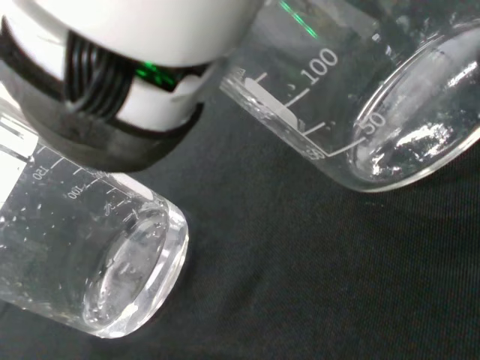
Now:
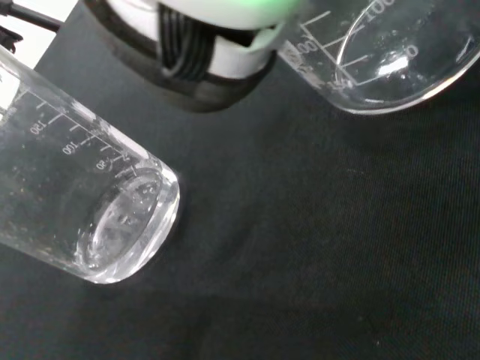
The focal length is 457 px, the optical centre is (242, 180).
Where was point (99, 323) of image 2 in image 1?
out of view
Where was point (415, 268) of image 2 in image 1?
[450, 319]
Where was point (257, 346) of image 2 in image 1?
out of view
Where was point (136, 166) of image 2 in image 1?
[142, 209]
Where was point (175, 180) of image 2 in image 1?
[183, 220]
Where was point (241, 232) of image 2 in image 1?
[252, 277]
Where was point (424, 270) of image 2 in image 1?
[461, 321]
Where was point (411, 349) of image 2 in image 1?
out of view
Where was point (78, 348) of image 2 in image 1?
out of view
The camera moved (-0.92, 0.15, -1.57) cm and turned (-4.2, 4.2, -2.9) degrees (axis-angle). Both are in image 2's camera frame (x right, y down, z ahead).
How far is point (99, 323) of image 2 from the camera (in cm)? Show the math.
Match in image 1: out of view, so can't triangulate
Depth ≈ 19.4 cm
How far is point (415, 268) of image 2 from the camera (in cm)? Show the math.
Match in image 1: (450, 319)
Lens distortion: small
Without the rotation = (450, 319) rotated by (4.2, -4.2, 2.9) degrees = (401, 289)
Shift in y = 289 - 268 = 21 px
Pixels from centre = 289 - 180 = 109 px
Depth = (focal length × move down - pixels from centre × move ahead) / shift = (457 × 0.15 - 109 × (-1.57)) / 21 = (68.55 - (-171.13)) / 21 = 239.68 / 21 = 11.4 cm
